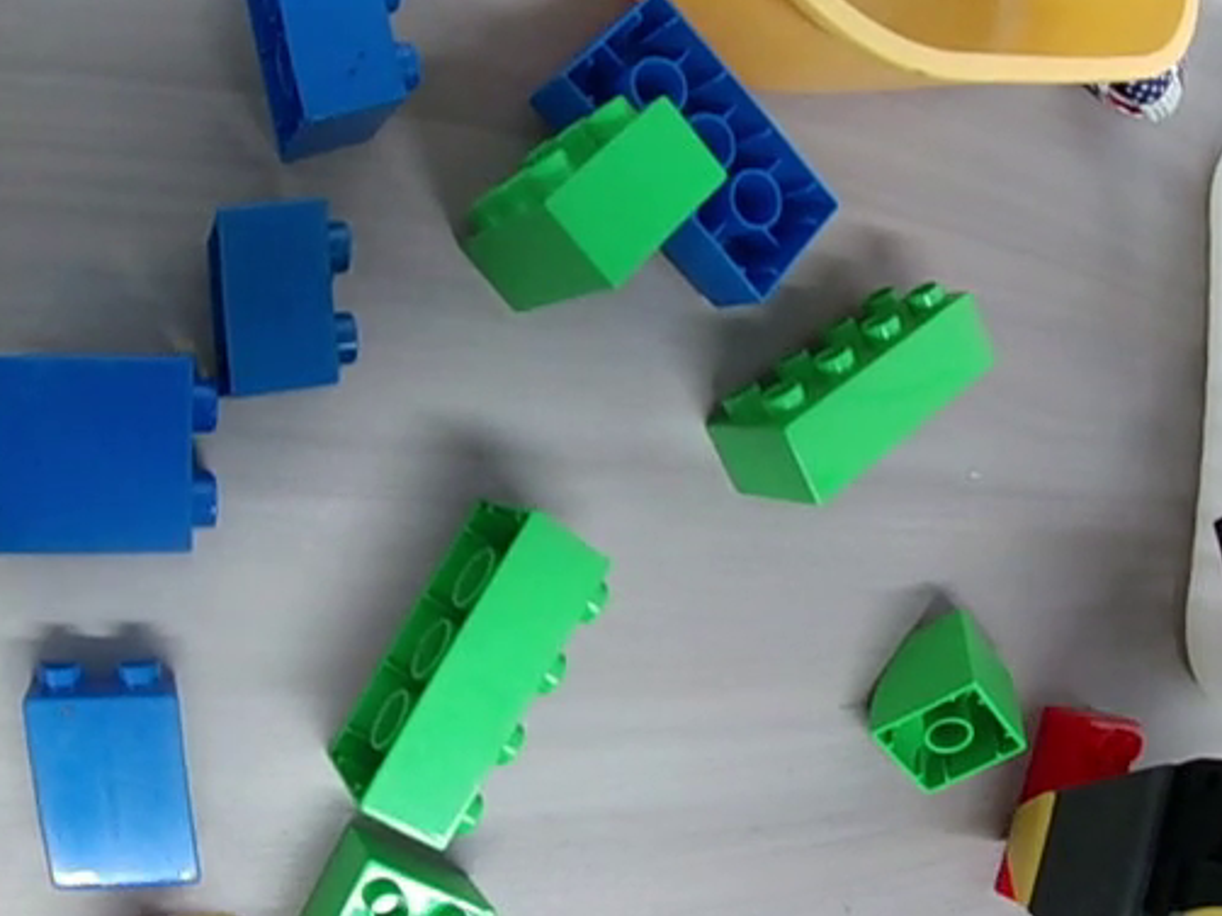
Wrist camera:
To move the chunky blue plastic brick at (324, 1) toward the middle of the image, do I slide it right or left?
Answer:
Right.
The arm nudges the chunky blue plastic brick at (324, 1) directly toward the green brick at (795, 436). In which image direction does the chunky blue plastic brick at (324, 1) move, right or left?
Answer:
Right.
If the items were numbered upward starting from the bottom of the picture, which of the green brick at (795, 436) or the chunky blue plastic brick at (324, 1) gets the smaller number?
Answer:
The green brick.
